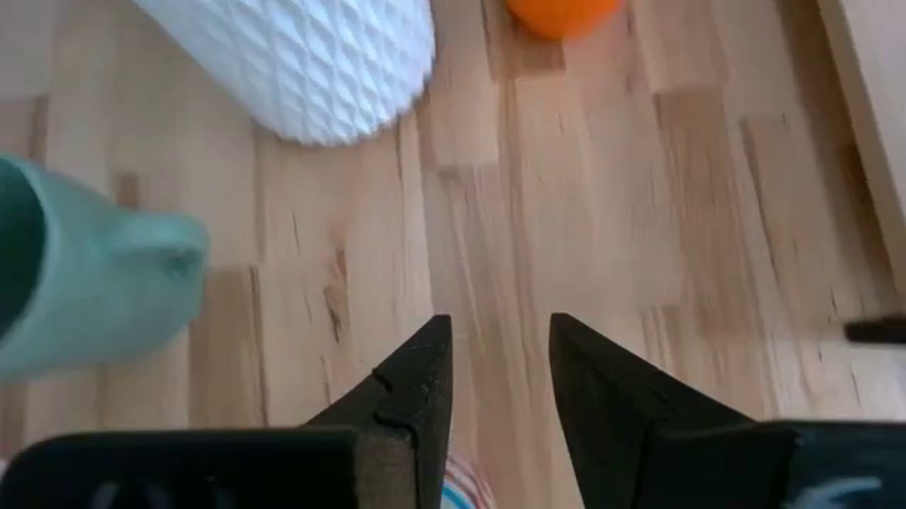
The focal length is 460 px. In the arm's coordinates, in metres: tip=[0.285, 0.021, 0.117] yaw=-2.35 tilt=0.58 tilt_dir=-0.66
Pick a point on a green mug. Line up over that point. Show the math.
Green mug: at (102, 262)
Where the gripper would land: (502, 346)
Gap right in the picture ≈ -0.150 m
Gap up in the picture ≈ 0.029 m
Picture right, in the arm's axes = (cos(yaw), sin(yaw)) = (cos(-2.35), sin(-2.35)) = (-0.703, -0.711)
Picture up, in the arm's axes = (-sin(yaw), cos(yaw)) = (0.711, -0.703)
Move = gap right × picture right + gap up × picture up = -0.150 × (-0.703, -0.711) + 0.029 × (0.711, -0.703) = (0.126, 0.086) m
Target = tip + move = (0.285, 0.021) + (0.126, 0.086) = (0.411, 0.107) m
Length of the move = √(0.126² + 0.086²) = 0.153 m
Lined up before moving (within 0.02 m)? 0.153 ≥ 0.02, so no
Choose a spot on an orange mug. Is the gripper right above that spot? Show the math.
Orange mug: at (555, 26)
Where the gripper would land: (502, 346)
Gap right in the picture ≈ 0.031 m
Gap up in the picture ≈ 0.171 m
Picture right, in the arm's axes = (cos(yaw), sin(yaw)) = (cos(-2.35), sin(-2.35)) = (-0.703, -0.711)
Picture up, in the arm's axes = (-sin(yaw), cos(yaw)) = (0.711, -0.703)
Move = gap right × picture right + gap up × picture up = 0.031 × (-0.703, -0.711) + 0.171 × (0.711, -0.703) = (0.100, -0.142) m
Target = tip + move = (0.285, 0.021) + (0.100, -0.142) = (0.385, -0.121) m
Length of the move = √(0.100² + (-0.142)²) = 0.174 m
Lined up (within 0.02 m)? 0.174 ≥ 0.02, so no
